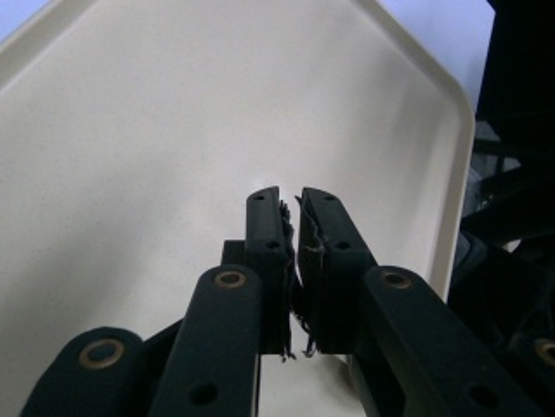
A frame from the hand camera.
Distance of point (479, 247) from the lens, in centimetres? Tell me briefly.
The distance between the lens and point (479, 247) is 31.4 cm.
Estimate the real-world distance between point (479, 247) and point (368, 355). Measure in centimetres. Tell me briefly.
Point (368, 355) lies at a distance from point (479, 247) of about 28.2 cm.
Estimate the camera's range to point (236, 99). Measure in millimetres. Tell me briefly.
Point (236, 99) has a depth from the camera of 211 mm.
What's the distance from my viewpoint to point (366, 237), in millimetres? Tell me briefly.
Point (366, 237) appears at a camera distance of 237 mm.
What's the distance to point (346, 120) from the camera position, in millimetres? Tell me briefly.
The z-distance from the camera to point (346, 120) is 255 mm.
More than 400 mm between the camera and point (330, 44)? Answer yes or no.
no
